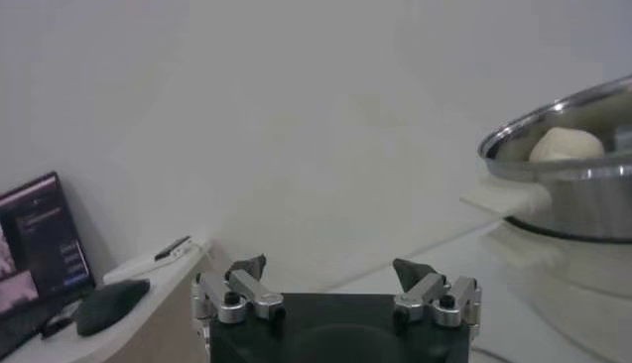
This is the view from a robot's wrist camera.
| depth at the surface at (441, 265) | 590 millimeters. |
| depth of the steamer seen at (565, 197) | 270 millimeters. |
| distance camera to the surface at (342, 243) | 669 millimeters. |
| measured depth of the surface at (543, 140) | 414 millimeters. |
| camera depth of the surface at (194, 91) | 628 millimeters. |
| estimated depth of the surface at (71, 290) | 652 millimeters. |
